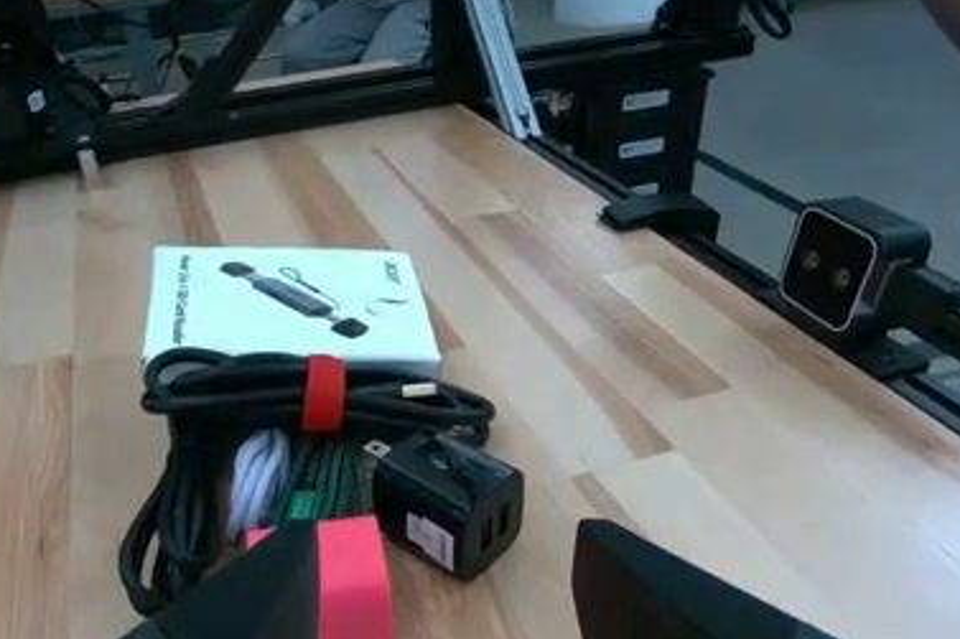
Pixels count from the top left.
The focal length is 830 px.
Measured against the black plug block at (446, 502), does the white printed packet sit left or right in the frame? Return JSON.

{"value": "left"}

Would a 10 centimeters advance of the gripper leave its fingertips short of the spot where they're even with the black plug block at (446, 502)? Return JSON.

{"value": true}

Quick check: if the gripper pushes 40 centimeters straight ahead, do the fingertips stop short of the white printed packet? Return JSON.

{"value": false}

Going by the picture alone, is the black plug block at (446, 502) up or down from the white printed packet? One word. Return JSON.

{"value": "down"}

